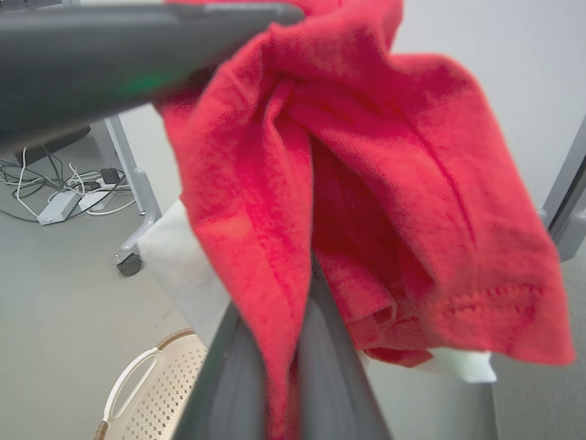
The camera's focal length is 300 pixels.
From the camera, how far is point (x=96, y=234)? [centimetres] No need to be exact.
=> The camera is 99 cm from point (x=96, y=234).
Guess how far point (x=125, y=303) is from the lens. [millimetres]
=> 744 mm from the camera.
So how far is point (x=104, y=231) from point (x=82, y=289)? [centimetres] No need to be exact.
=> Roughly 27 cm.
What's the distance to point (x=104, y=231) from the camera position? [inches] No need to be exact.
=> Approximately 39 in.
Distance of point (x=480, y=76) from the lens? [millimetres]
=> 481 mm, roughly.
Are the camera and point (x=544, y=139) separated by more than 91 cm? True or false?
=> false
